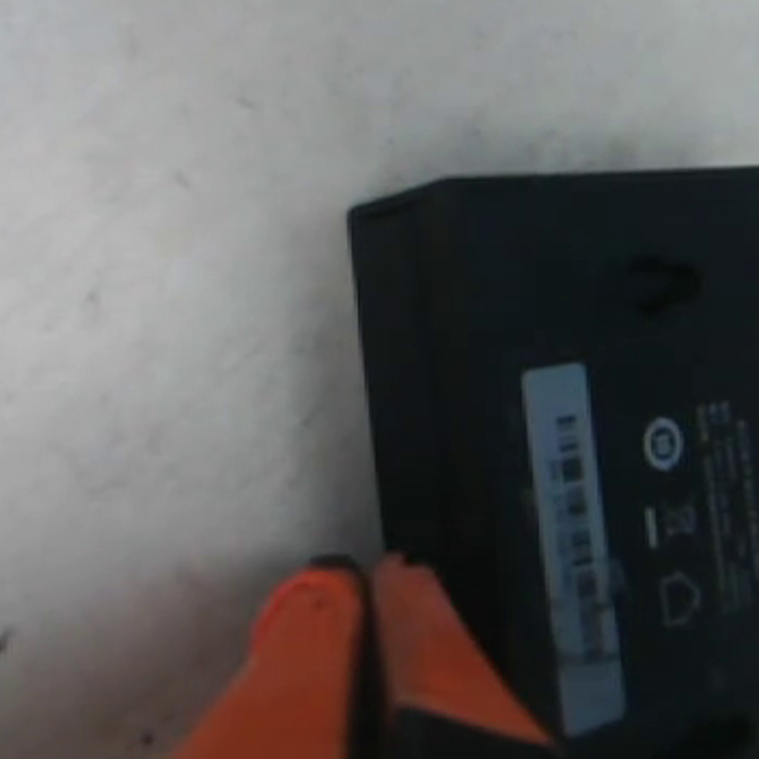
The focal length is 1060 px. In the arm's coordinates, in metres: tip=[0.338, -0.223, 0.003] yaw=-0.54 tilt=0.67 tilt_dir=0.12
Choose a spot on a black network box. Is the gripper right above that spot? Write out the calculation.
Black network box: pixel (604, 505)
Spot straight below the gripper: (318, 612)
Offset right in the picture ≈ 0.023 m
Offset up in the picture ≈ 0.015 m
Picture right, in the arm's axes = (cos(yaw), sin(yaw)) = (cos(-0.54), sin(-0.54)) = (0.858, -0.514)
Picture up, in the arm's axes = (-sin(yaw), cos(yaw)) = (0.514, 0.858)
Move = offset right * picture right + offset up * picture up = 0.023 * (0.858, -0.514) + 0.015 * (0.514, 0.858) = (0.027, 0.001) m
Target = tip + move = (0.338, -0.223) + (0.027, 0.001) = (0.365, -0.222) m
Length of the move = sqrt(0.027^2 + 0.001^2) = 0.027 m
Lined up (within 0.02 m)? 0.027 >= 0.02, so no
